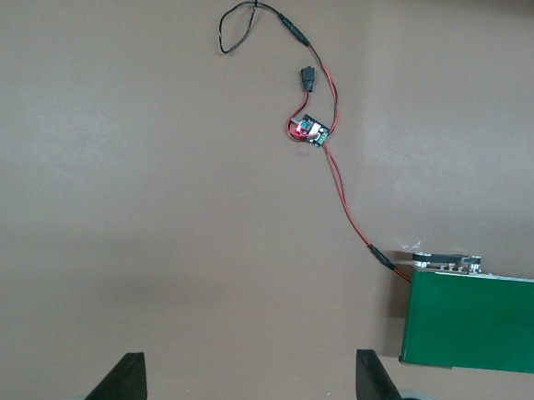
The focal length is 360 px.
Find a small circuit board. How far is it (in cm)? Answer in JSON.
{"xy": [310, 129], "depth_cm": 58.3}
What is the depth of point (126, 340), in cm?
62.0
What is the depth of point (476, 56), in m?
0.58
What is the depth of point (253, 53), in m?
0.58
